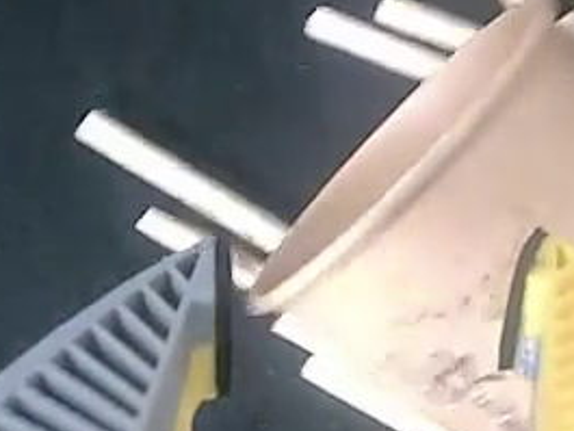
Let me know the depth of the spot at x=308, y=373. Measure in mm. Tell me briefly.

It's about 233 millimetres away.

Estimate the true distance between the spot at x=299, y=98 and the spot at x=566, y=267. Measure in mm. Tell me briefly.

110 millimetres or so.

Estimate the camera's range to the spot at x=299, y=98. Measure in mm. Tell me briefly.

Somewhere near 224 millimetres.

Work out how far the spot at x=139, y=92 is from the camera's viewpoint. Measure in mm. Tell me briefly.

Approximately 232 millimetres.

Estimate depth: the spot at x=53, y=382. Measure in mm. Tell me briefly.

It's 103 millimetres away.

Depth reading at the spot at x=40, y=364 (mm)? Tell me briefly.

The camera is 105 millimetres from the spot at x=40, y=364.

